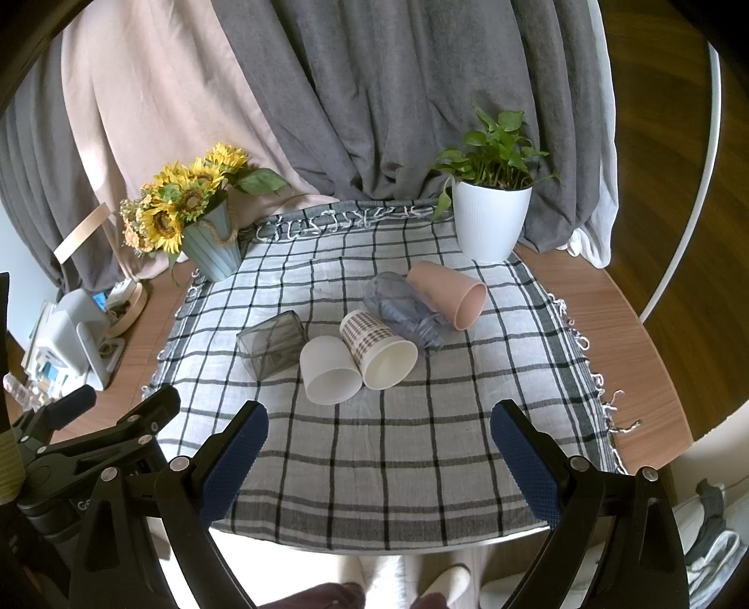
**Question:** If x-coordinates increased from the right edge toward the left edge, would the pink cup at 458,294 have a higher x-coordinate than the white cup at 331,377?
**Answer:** no

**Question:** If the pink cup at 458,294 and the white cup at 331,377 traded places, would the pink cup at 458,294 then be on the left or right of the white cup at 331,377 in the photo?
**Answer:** left

